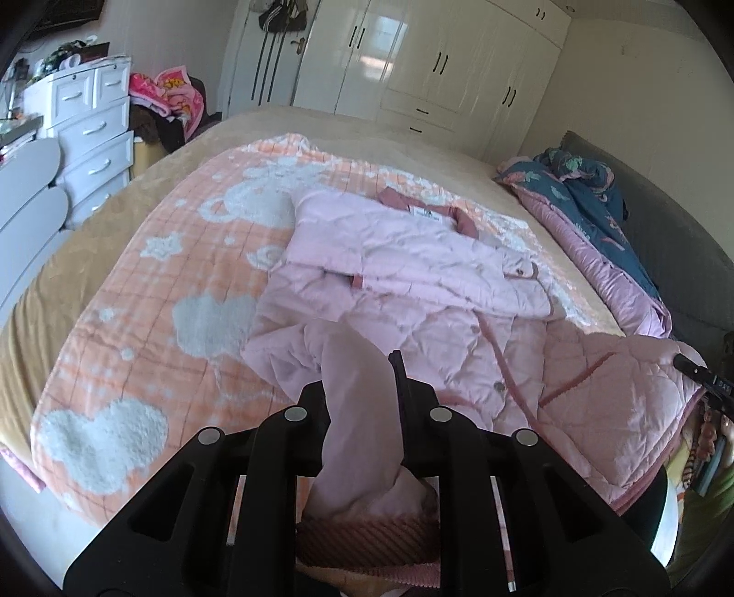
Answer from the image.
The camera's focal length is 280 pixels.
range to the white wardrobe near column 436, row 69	1983 mm
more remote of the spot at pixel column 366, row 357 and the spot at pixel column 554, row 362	the spot at pixel column 554, row 362
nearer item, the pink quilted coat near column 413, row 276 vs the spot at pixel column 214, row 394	the spot at pixel column 214, row 394
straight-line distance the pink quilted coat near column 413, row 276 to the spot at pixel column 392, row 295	39 mm
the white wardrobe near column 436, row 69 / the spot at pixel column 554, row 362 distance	2757 mm
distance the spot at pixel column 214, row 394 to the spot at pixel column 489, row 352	330 mm
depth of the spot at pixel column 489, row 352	348 mm
